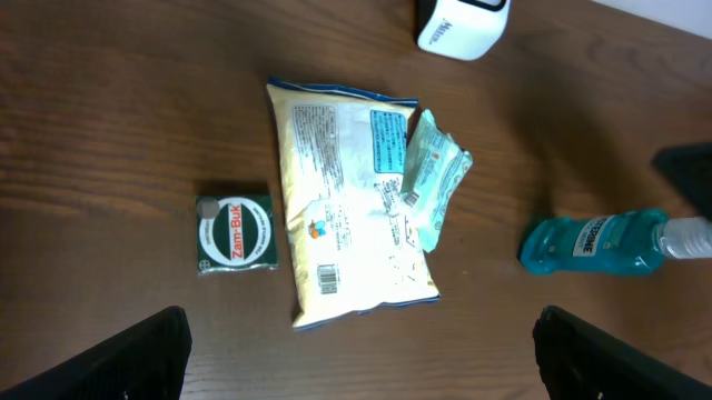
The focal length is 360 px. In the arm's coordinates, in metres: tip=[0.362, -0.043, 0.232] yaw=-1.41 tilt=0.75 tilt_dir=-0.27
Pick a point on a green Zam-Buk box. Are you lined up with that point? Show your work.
Green Zam-Buk box: at (236, 218)
Spot straight below the gripper: (257, 291)
Gap right in the picture: about -0.023 m
Gap up in the picture: about 0.059 m
Picture right, in the arm's axes = (cos(yaw), sin(yaw)) = (cos(-1.41), sin(-1.41)) = (0.160, -0.987)
Picture up, in the arm's axes = (-sin(yaw), cos(yaw)) = (0.987, 0.160)
Move = gap right * picture right + gap up * picture up = -0.023 * (0.160, -0.987) + 0.059 * (0.987, 0.160) = (0.055, 0.032) m
Goal = tip + move = (0.362, -0.043) + (0.055, 0.032) = (0.417, -0.011) m
Length of the move = sqrt(0.055^2 + 0.032^2) = 0.064 m
Lined up (within 0.02 m)? 0.064 >= 0.02, so no
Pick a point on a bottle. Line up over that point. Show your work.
Bottle: at (621, 245)
Spot straight below the gripper: (257, 291)
Gap right in the picture: about 0.292 m
Gap up in the picture: about 0.042 m
Picture right, in the arm's axes = (cos(yaw), sin(yaw)) = (cos(-1.41), sin(-1.41)) = (0.160, -0.987)
Picture up, in the arm's axes = (-sin(yaw), cos(yaw)) = (0.987, 0.160)
Move = gap right * picture right + gap up * picture up = 0.292 * (0.160, -0.987) + 0.042 * (0.987, 0.160) = (0.088, -0.281) m
Goal = tip + move = (0.362, -0.043) + (0.088, -0.281) = (0.450, -0.324) m
Length of the move = sqrt(0.088^2 + (-0.281)^2) = 0.294 m
Already lined up (within 0.02 m)? 0.294 >= 0.02, so no
